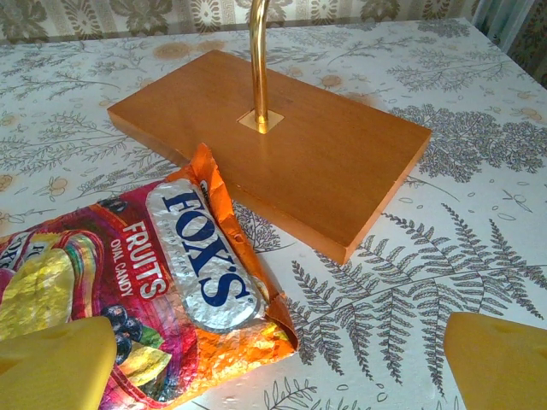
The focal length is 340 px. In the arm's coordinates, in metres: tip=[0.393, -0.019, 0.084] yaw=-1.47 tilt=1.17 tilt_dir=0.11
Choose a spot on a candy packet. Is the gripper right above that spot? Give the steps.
Candy packet: at (171, 273)
Spot straight below the gripper: (283, 392)
Error right in the image ≈ -0.049 m
Error up in the image ≈ 0.042 m
Image right, in the arm's axes = (cos(yaw), sin(yaw)) = (cos(-1.47), sin(-1.47)) = (0.101, -0.995)
Image up, in the arm's axes = (-sin(yaw), cos(yaw)) = (0.995, 0.101)
Move = error right × image right + error up × image up = -0.049 × (0.101, -0.995) + 0.042 × (0.995, 0.101) = (0.037, 0.053) m
Goal = tip + move = (0.393, -0.019) + (0.037, 0.053) = (0.430, 0.034) m
Distance to move = √(0.037² + 0.053²) = 0.065 m
Lined up (within 0.02 m)? 0.065 ≥ 0.02, so no
